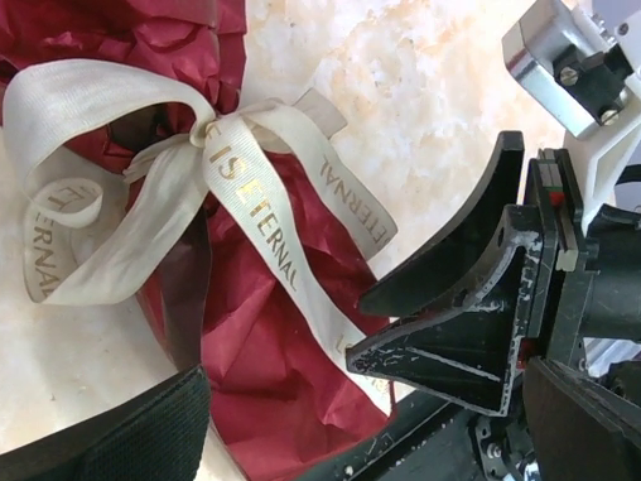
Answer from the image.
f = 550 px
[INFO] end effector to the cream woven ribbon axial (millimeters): 66
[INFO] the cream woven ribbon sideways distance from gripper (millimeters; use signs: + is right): -89
